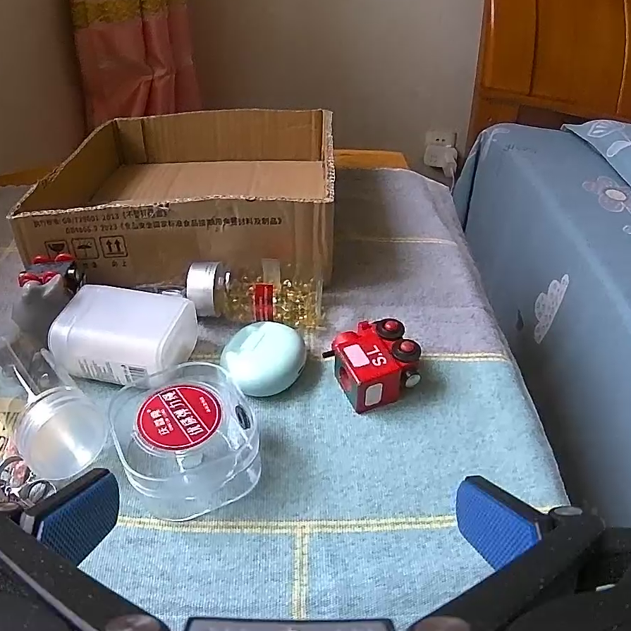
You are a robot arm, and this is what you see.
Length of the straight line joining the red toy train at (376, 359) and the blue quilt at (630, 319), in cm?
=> Roughly 46.0 cm in a straight line.
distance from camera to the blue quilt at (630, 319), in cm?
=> 56.7 cm.
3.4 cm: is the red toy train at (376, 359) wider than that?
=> yes
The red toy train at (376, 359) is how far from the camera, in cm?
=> Roughly 31.3 cm from the viewpoint.
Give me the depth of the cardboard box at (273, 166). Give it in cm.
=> 56.1 cm.
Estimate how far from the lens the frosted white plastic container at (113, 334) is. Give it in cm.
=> It's about 31.4 cm away.
